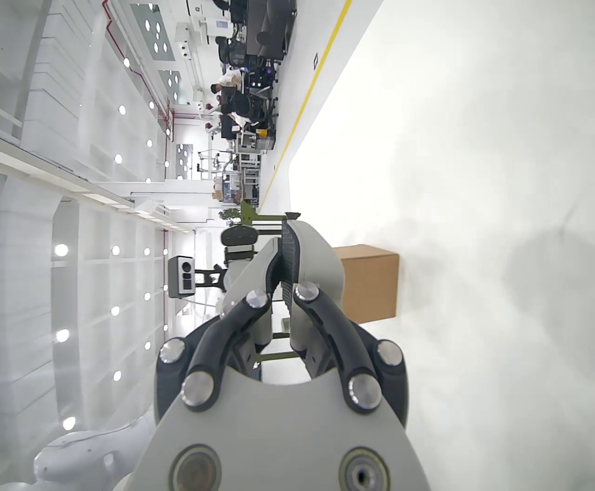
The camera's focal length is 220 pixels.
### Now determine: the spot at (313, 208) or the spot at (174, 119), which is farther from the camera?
The spot at (174, 119)

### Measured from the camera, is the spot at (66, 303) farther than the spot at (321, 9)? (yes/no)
Yes

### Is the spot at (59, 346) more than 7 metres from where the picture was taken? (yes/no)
No

